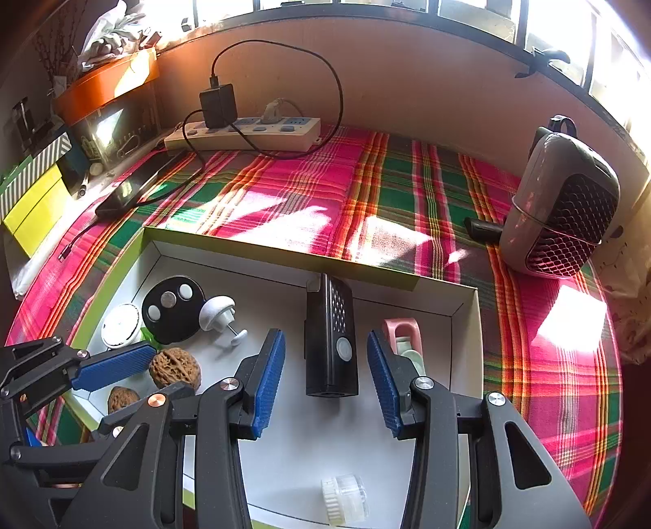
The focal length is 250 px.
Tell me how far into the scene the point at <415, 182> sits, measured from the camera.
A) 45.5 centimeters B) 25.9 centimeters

B

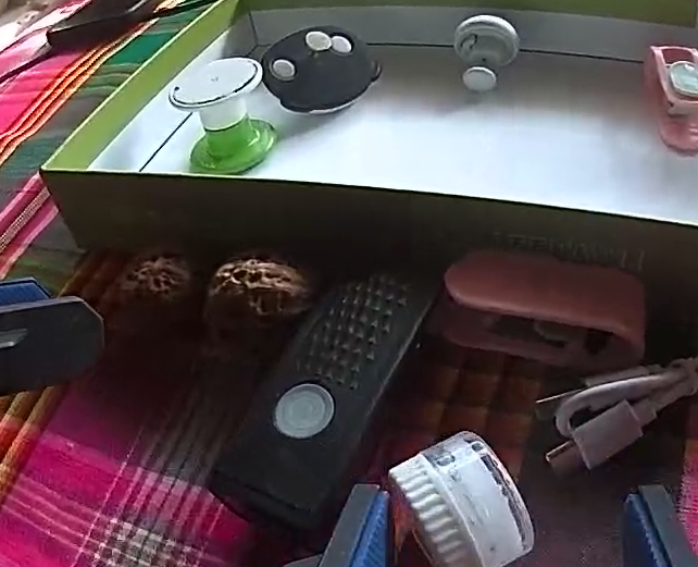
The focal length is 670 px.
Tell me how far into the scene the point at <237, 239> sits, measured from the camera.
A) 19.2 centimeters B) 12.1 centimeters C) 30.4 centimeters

A

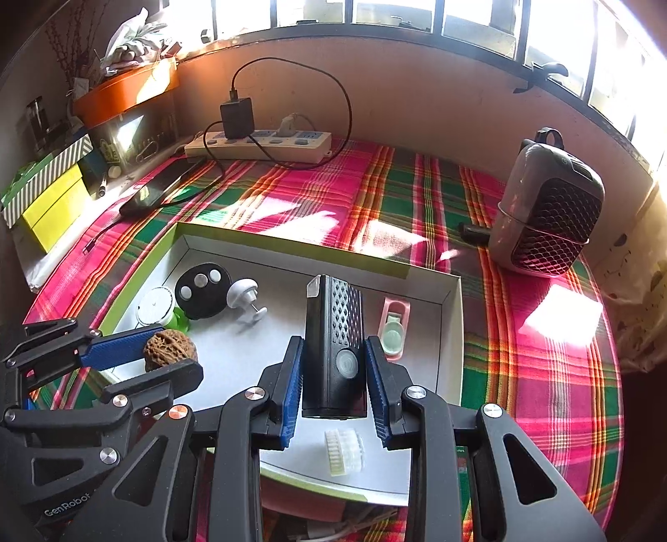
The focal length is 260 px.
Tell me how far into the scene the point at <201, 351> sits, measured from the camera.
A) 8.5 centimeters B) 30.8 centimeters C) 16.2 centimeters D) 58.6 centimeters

C

